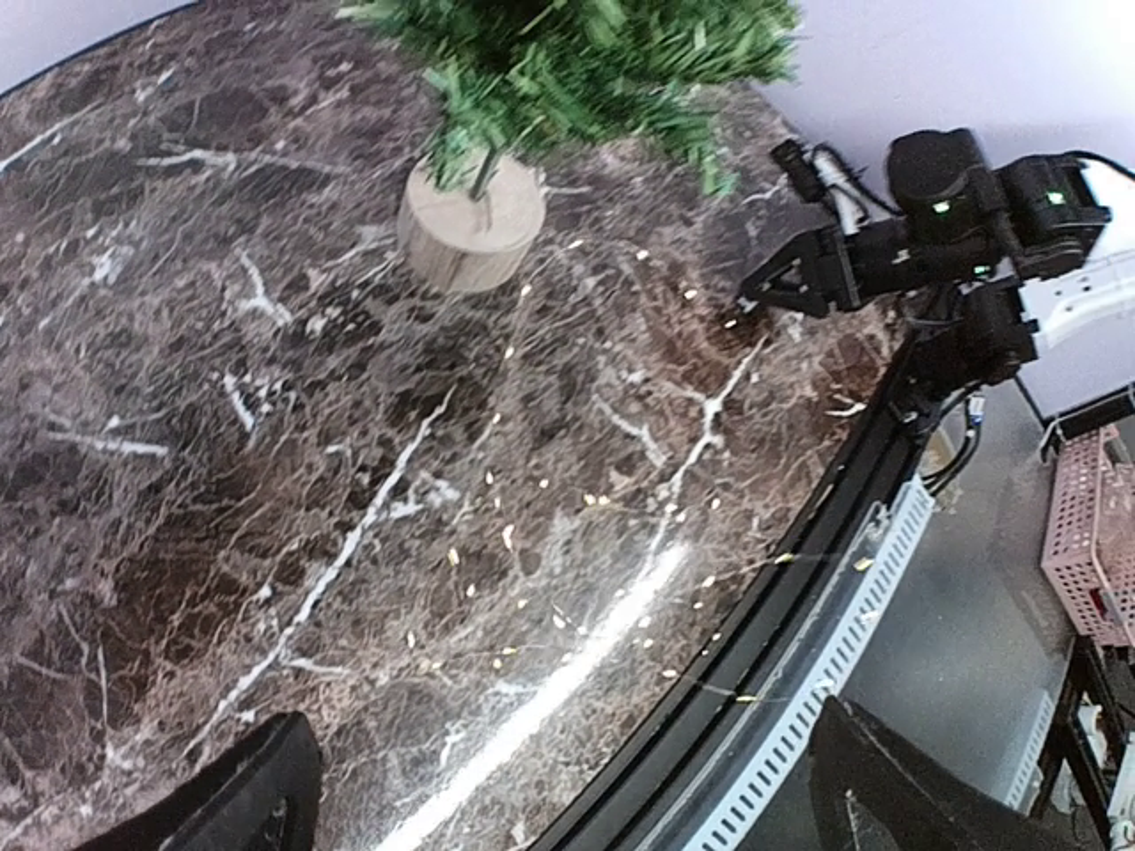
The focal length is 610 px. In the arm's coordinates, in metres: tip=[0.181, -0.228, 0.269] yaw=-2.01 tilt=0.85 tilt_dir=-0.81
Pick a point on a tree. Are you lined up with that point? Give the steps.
Tree: at (534, 78)
Spot straight below the gripper: (392, 675)
Gap right in the image ≈ 0.008 m
Gap up in the image ≈ 0.215 m
Image right, in the arm's axes = (cos(yaw), sin(yaw)) = (cos(-2.01), sin(-2.01)) = (-0.425, -0.905)
Image up, in the arm's axes = (-sin(yaw), cos(yaw)) = (0.905, -0.425)
Move = gap right · image right + gap up · image up = 0.008 · (-0.425, -0.905) + 0.215 · (0.905, -0.425) = (0.191, -0.099) m
Goal = tip + move = (0.181, -0.228) + (0.191, -0.099) = (0.372, -0.327) m
Length of the move = √(0.191² + (-0.099)²) = 0.215 m
Lined up (within 0.02 m)? 0.215 ≥ 0.02, so no
